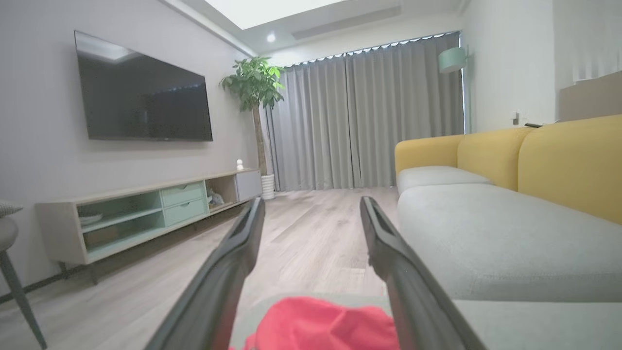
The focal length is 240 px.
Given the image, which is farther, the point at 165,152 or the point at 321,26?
the point at 321,26

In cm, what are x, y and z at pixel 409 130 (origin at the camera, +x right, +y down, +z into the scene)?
(146.2, -81.7, 348.7)

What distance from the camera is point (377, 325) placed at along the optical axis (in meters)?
0.23

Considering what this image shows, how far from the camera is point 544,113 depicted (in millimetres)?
1546

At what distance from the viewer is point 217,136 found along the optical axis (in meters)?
2.94

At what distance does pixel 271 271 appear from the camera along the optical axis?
1.35m

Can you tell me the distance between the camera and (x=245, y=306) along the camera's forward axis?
1.03 meters

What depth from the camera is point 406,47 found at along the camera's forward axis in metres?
3.35

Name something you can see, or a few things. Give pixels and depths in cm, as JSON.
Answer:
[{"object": "red garment", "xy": [320, 325], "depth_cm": 24.2}, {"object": "low console", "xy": [146, 214], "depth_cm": 168.6}]

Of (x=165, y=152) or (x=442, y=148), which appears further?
(x=442, y=148)

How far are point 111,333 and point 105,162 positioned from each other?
1.34 m

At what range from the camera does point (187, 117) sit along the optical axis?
238.2cm

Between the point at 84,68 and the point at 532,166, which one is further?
the point at 84,68

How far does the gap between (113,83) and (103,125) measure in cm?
33.9

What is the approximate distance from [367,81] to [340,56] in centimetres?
58.9

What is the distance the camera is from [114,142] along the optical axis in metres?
1.80

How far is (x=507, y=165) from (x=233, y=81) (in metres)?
3.06

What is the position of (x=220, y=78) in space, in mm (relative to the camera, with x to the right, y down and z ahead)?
(-1163, -1389, 3026)
